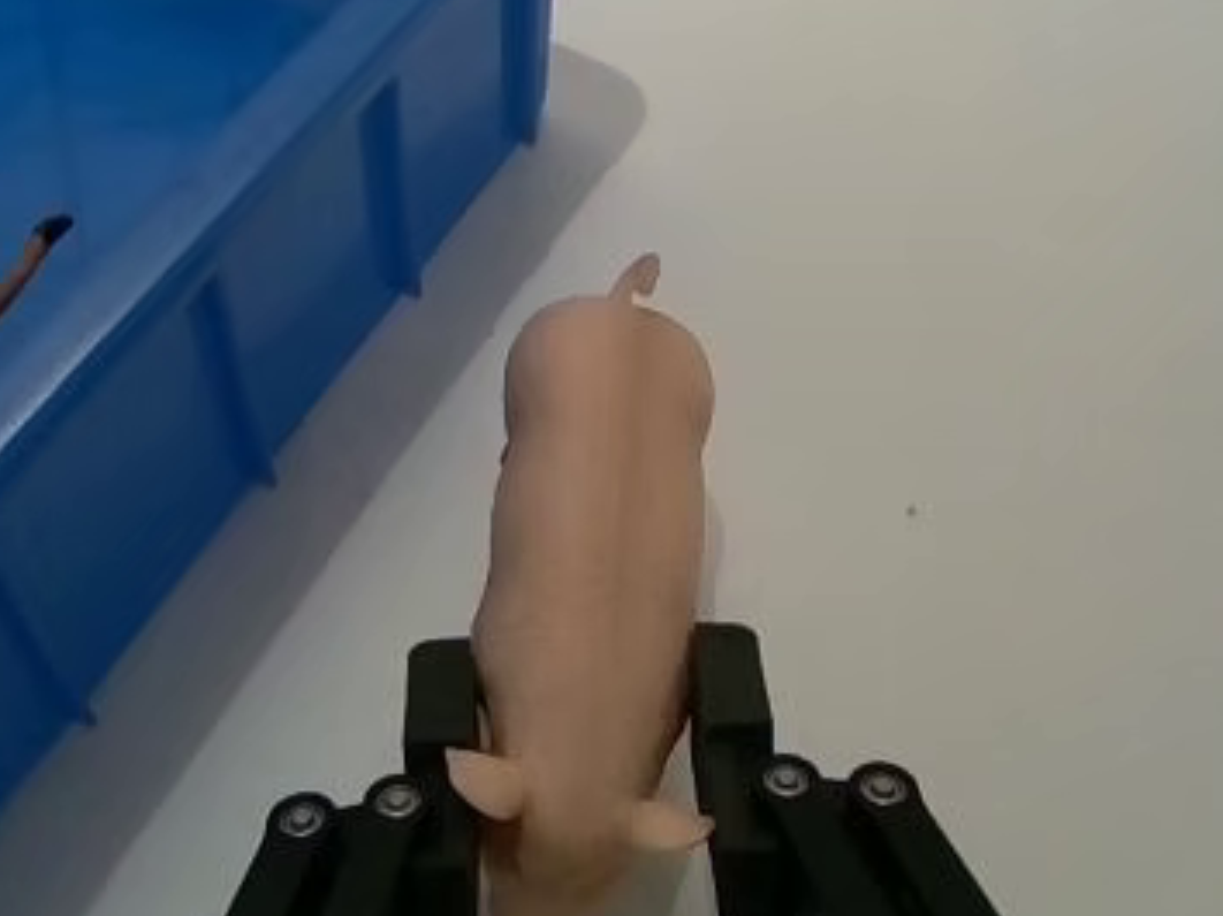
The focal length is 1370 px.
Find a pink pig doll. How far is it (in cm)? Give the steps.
Location: (595, 509)
Edge pixels: (479, 607), (700, 609)
Size in the image = sqrt((700 - 479)**2 + (609 - 607)**2) = 221 px
True size ~ 2.8 cm
Depth = focal length * true size / size in the image = 1370 * 2.8 / 221 = 17.4 cm
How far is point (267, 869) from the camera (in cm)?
13.9
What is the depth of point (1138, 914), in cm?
19.0
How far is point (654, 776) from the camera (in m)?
0.162
